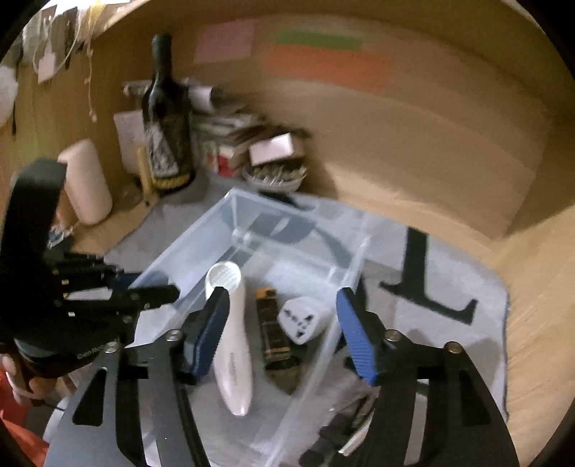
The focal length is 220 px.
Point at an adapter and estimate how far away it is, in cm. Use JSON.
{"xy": [302, 320], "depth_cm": 18.4}
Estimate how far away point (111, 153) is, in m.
0.327
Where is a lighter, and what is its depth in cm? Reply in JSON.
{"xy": [271, 323], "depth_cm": 19.5}
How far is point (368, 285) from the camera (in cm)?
25.8
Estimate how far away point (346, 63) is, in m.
0.254
